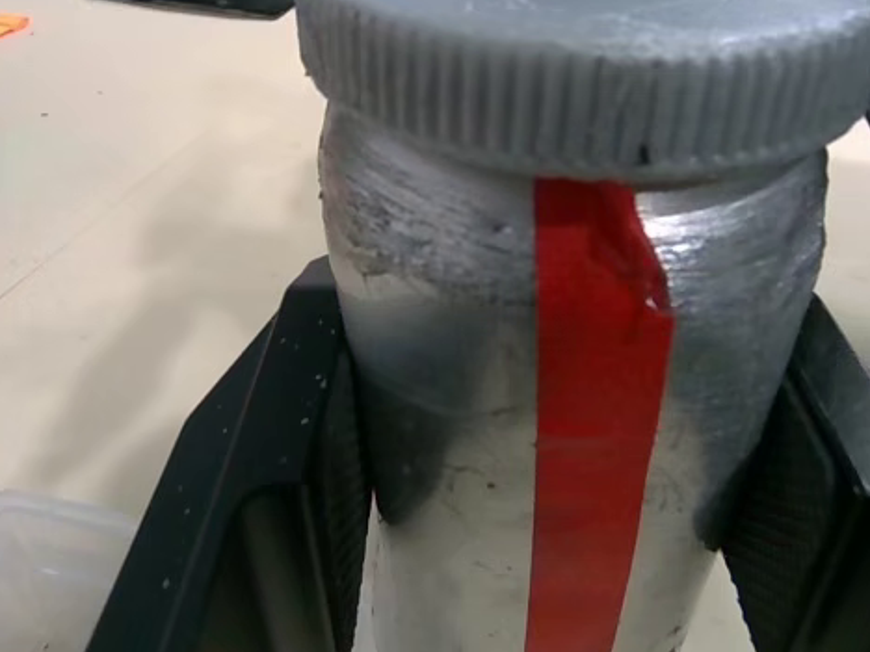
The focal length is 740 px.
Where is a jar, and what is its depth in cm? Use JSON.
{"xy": [575, 383], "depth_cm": 5.8}
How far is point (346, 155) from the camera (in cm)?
6.1
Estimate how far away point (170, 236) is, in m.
0.339
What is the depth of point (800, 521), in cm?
6.4
